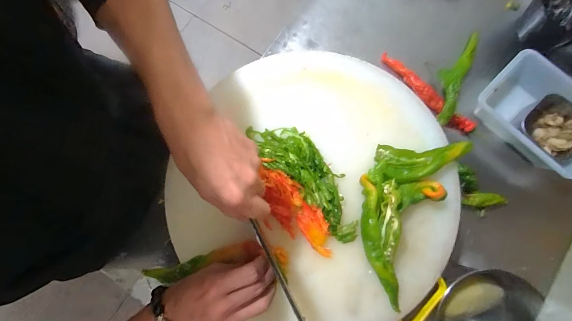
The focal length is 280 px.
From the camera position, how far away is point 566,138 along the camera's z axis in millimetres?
512

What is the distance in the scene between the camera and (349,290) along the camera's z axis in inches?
15.00

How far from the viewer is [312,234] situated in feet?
1.268

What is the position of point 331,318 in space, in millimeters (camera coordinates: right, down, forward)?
(60, 209, 371)

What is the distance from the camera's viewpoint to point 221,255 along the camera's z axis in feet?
1.215

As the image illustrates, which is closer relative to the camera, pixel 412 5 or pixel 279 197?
pixel 279 197

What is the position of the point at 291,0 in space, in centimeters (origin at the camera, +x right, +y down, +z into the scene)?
(2.6, -86.2, 151.1)

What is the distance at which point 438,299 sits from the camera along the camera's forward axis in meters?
0.393

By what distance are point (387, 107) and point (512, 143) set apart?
0.916ft

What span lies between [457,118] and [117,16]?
0.546 m

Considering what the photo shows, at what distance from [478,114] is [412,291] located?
1.185 ft

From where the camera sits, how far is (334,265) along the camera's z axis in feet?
1.267

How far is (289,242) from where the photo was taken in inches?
15.26

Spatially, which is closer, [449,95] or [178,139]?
[178,139]

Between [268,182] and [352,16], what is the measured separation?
1.320 ft

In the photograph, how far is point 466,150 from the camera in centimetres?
40.8

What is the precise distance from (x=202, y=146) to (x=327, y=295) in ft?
0.860

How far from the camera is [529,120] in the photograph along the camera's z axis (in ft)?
1.796

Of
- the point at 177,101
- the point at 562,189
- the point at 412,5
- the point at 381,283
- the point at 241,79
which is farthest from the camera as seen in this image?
the point at 412,5

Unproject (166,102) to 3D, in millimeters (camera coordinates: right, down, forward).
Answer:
(-112, -54, 262)

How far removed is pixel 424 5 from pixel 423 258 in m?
0.516

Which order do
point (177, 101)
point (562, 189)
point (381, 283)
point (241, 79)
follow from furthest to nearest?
point (562, 189), point (241, 79), point (381, 283), point (177, 101)
